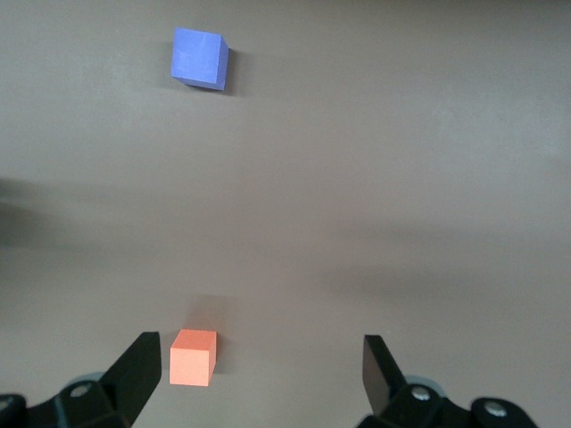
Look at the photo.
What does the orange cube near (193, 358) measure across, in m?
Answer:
0.077 m
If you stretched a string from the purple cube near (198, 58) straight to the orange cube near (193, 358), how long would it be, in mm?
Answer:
436 mm
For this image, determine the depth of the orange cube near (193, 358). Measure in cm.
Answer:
53.4 cm
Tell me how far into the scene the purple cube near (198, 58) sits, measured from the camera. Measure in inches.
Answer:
17.4 in
